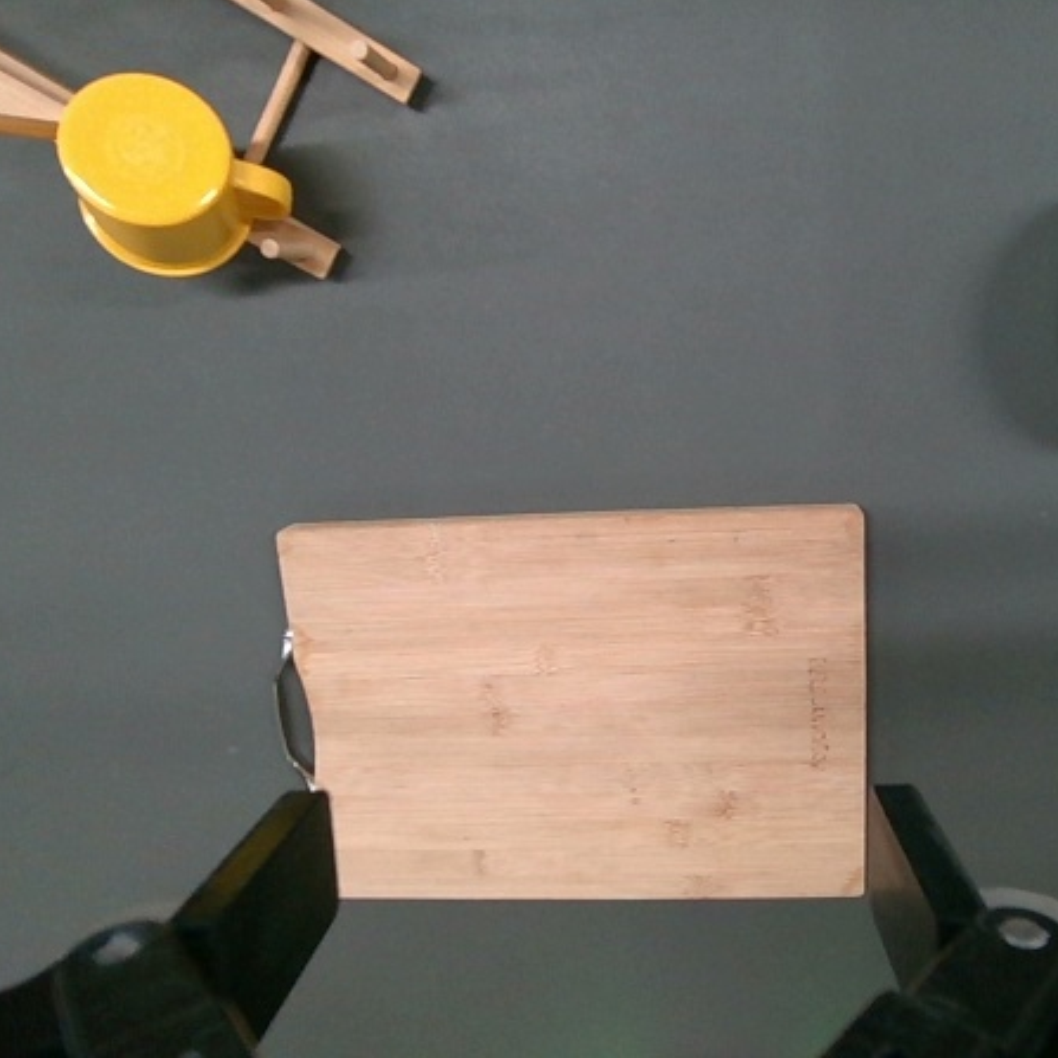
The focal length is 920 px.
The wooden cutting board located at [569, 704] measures 32.7 cm across.
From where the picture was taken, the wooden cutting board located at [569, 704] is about 53.4 cm away.
